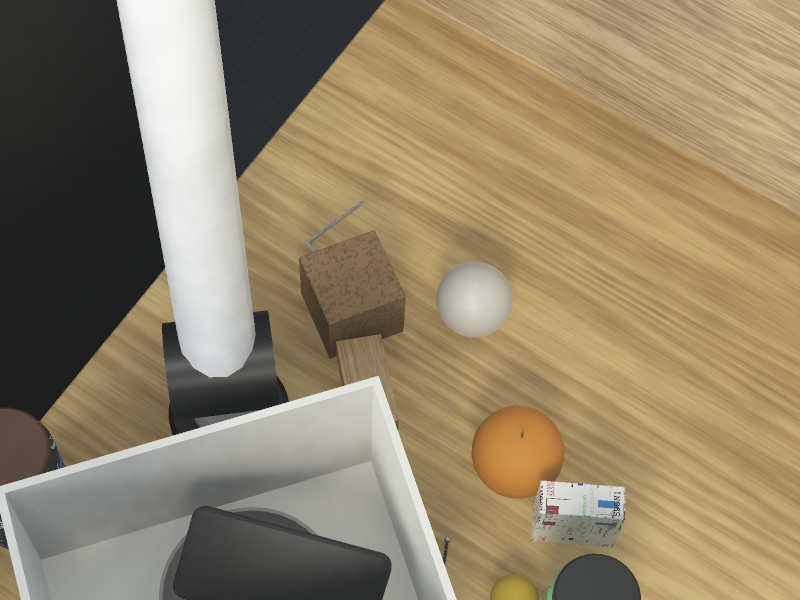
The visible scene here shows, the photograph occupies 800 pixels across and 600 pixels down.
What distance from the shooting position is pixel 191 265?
123.4 cm

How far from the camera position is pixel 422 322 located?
5.063 ft

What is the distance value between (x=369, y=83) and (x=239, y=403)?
41.9 centimetres

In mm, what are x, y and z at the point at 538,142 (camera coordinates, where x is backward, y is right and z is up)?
(-1626, 130, 148)

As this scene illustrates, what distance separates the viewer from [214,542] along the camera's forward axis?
4.426 ft

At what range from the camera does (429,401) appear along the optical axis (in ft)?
4.956

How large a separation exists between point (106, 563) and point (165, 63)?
52.3cm

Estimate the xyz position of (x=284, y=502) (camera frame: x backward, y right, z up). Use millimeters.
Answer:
(-1465, -98, -171)

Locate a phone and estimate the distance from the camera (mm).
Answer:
(272, 562), 1354 mm

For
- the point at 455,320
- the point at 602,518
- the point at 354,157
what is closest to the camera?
the point at 602,518

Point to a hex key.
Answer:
(331, 225)

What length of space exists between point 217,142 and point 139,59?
0.305 ft

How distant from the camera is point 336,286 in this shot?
1.475m

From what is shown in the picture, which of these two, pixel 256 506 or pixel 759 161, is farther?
pixel 759 161

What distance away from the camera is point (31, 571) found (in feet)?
4.341

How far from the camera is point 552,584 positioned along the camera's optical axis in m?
1.311

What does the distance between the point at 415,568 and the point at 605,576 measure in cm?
17.0

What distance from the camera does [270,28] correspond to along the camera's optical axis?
254.3 cm
